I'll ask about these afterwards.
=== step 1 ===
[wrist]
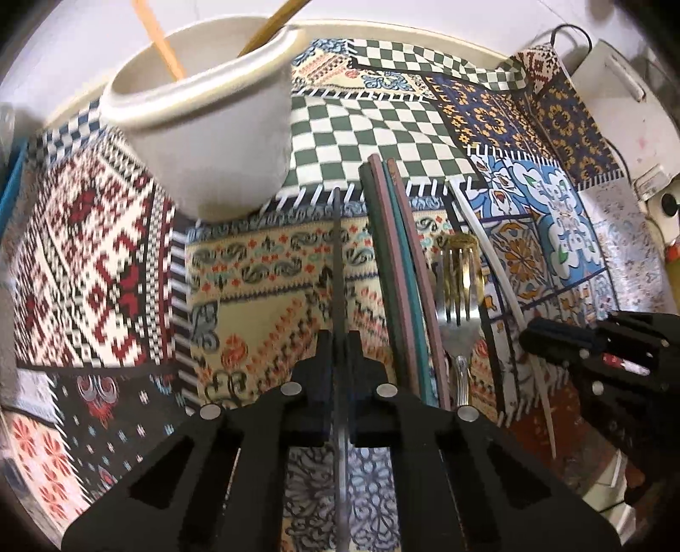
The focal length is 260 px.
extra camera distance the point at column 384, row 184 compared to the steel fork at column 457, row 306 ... 2.3 cm.
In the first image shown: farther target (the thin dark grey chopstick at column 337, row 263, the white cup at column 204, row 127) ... The thin dark grey chopstick.
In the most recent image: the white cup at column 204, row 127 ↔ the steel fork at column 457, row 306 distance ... 14.4 cm.
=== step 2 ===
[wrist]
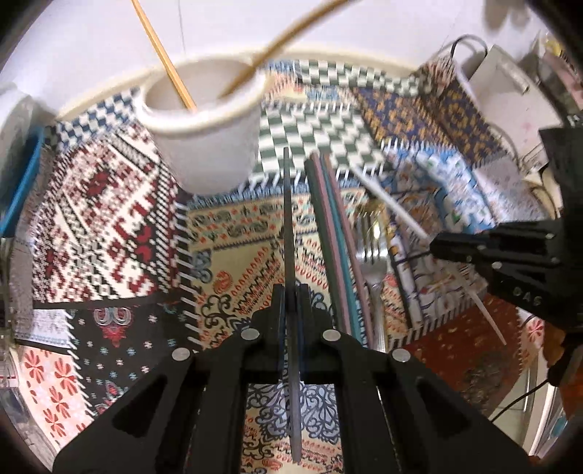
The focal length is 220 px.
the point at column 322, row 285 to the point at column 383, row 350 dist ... 7.6 cm.
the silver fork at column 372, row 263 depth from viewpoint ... 17.4 cm.
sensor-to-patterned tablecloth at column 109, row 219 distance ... 16.1 cm.
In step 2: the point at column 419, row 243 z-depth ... 19.5 cm.
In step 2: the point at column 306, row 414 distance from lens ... 13.0 cm.
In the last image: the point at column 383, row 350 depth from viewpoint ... 15.4 cm.
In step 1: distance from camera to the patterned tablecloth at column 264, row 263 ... 13.5 cm.
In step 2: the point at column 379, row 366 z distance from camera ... 6.4 cm.
